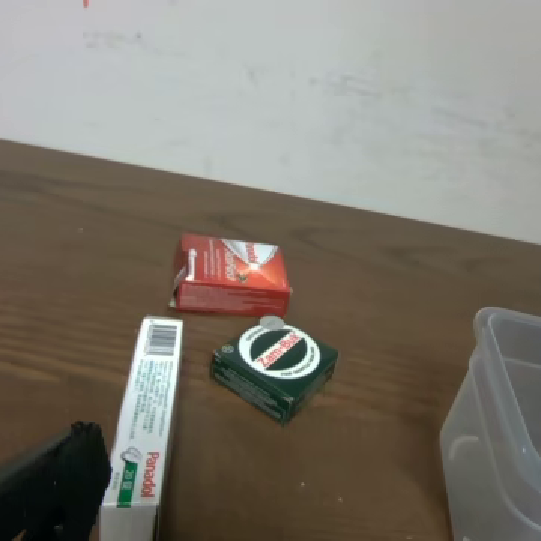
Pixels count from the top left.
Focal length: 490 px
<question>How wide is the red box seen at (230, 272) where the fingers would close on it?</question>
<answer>8.7 centimetres</answer>
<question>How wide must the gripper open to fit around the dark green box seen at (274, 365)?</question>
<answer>6.3 centimetres</answer>
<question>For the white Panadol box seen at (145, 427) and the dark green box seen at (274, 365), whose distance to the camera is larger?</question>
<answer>The dark green box</answer>
